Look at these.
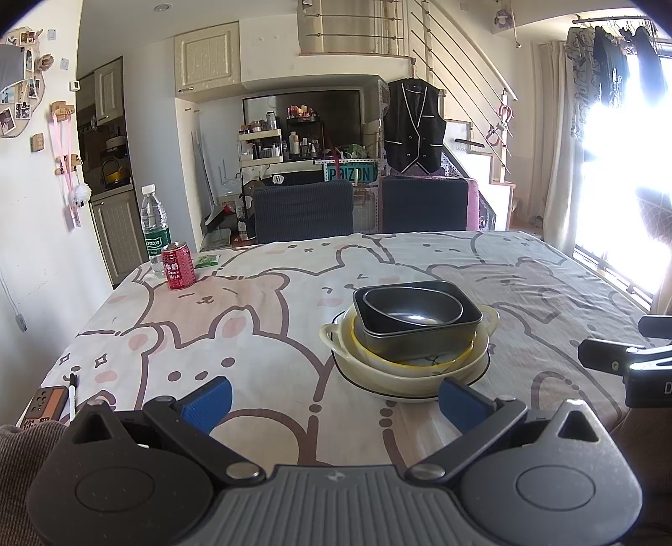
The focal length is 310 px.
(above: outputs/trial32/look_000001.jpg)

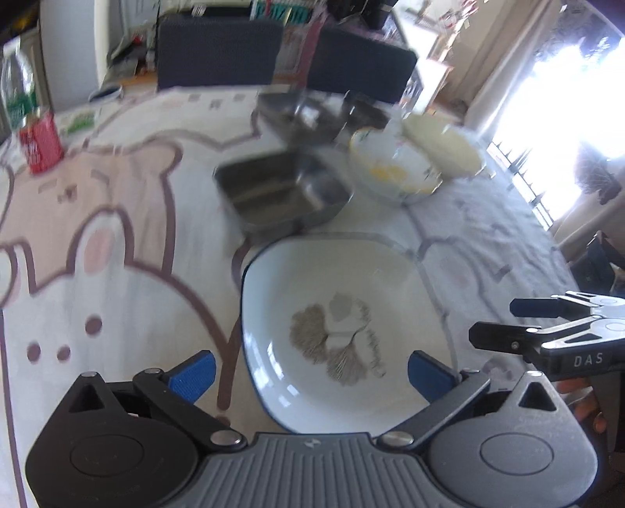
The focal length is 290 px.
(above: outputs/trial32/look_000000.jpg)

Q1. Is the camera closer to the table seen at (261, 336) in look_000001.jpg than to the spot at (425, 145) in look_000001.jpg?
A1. yes

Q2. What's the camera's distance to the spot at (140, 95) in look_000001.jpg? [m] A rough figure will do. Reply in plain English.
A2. The spot at (140, 95) in look_000001.jpg has a depth from the camera of 1.6 metres.

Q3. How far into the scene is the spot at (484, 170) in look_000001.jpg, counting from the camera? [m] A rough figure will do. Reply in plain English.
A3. The spot at (484, 170) in look_000001.jpg lies at roughly 2.2 metres from the camera.

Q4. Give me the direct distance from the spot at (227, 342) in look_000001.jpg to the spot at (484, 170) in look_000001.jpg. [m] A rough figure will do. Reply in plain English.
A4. The spot at (227, 342) in look_000001.jpg and the spot at (484, 170) in look_000001.jpg sit about 2.5 metres from each other.

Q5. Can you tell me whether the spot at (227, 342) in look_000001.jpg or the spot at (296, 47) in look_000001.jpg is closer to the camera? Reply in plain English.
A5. The spot at (227, 342) in look_000001.jpg and the spot at (296, 47) in look_000001.jpg differ in depth, and the closer of them is the spot at (227, 342) in look_000001.jpg.

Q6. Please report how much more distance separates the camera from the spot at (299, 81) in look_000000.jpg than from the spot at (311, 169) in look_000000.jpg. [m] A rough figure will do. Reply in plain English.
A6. From the camera, the spot at (299, 81) in look_000000.jpg is more distant than the spot at (311, 169) in look_000000.jpg by 1.3 metres.

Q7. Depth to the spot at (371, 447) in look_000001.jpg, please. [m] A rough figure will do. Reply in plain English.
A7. The spot at (371, 447) in look_000001.jpg has a depth from the camera of 0.3 metres.

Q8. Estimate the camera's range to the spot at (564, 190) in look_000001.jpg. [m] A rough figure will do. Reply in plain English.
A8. The distance between the camera and the spot at (564, 190) in look_000001.jpg comes out to 2.2 metres.

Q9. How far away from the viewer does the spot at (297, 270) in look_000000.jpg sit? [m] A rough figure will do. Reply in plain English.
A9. Along the camera's viewing axis, the spot at (297, 270) in look_000000.jpg is 0.3 metres out.

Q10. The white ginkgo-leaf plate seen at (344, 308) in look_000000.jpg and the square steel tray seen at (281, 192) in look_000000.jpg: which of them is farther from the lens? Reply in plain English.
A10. Of the white ginkgo-leaf plate seen at (344, 308) in look_000000.jpg and the square steel tray seen at (281, 192) in look_000000.jpg, the one with the larger depth is the square steel tray.

